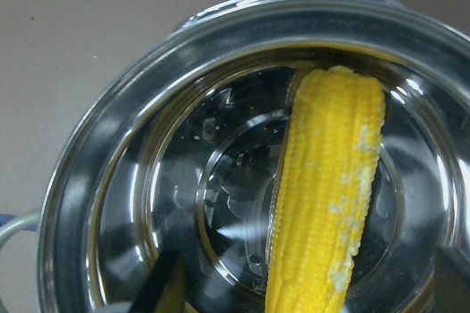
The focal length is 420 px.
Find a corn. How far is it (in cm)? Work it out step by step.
Position in the image: (334, 138)
Opposite edges: (279, 189), (366, 206)
Size in pixels = √((366 − 279)² + (206 − 189)²) = 89 px
Physical size ≈ 4.8 cm
Depth = focal length × physical size / size in pixels = 420 × 4.8 / 89 = 22.7 cm
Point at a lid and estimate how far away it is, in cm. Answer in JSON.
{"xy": [168, 165], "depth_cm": 24.9}
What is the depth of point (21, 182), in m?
0.310
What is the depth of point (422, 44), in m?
0.177
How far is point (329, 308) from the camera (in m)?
0.227
